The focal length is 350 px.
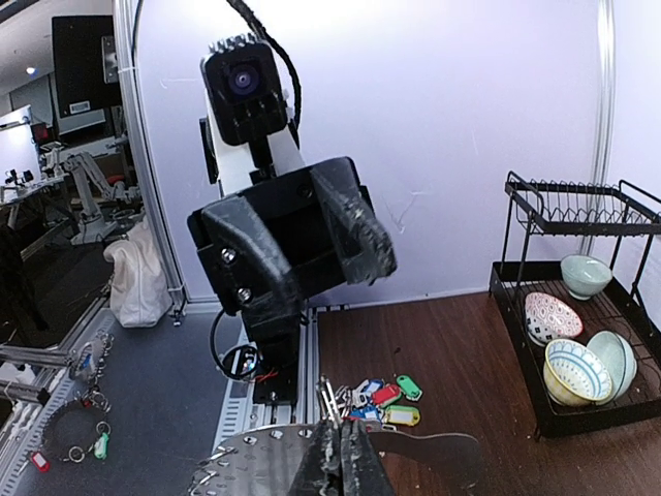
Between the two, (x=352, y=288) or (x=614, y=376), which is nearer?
(x=614, y=376)

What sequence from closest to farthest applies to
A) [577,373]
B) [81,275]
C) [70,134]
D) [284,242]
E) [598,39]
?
[284,242]
[577,373]
[598,39]
[81,275]
[70,134]

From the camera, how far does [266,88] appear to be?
15.7cm

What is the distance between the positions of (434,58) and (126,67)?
586mm

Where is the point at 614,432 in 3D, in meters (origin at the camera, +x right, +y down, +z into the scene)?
(0.409, 0.275, 0.348)

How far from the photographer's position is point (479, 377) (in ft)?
1.657

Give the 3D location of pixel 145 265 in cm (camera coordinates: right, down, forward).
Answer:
(-40.0, 4.3, 66.6)

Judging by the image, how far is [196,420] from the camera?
46.4 centimetres

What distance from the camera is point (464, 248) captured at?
2.477ft

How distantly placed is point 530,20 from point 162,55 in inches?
28.87

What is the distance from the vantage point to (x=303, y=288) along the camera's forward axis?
0.628 feet

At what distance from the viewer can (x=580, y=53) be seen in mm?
566

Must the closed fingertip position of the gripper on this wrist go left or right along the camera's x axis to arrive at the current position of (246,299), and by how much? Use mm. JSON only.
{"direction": "left", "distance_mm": 45}

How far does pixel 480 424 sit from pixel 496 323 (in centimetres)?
23.9

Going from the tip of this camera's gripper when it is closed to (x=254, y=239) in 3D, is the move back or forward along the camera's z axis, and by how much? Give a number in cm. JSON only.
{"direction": "forward", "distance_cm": 3.9}

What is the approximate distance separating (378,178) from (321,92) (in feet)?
0.659

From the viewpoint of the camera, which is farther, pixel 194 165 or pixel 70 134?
pixel 70 134

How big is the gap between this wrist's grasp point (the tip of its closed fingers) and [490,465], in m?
0.408

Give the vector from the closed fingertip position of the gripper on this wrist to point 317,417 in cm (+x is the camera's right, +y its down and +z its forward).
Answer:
(-2.7, 19.7, 37.6)

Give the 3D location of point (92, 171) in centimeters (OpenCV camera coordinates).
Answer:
(-86.4, -26.3, 102.7)

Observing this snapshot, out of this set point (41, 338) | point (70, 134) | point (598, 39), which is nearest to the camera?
point (598, 39)

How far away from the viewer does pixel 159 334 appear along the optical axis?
2.144ft

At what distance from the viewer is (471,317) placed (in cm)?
64.3

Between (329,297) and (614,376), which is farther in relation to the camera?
(329,297)

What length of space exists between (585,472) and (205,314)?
74.8 centimetres

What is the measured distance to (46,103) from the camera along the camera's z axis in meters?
3.213

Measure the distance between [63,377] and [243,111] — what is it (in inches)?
27.78
